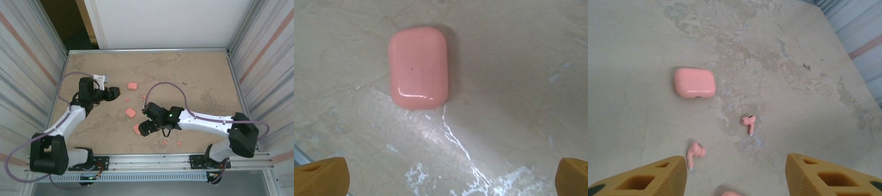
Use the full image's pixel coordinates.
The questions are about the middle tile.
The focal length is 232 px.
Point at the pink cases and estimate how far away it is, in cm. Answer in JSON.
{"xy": [417, 67], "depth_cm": 16.3}
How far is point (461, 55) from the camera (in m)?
0.18
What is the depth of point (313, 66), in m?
0.21
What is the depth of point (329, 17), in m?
0.20
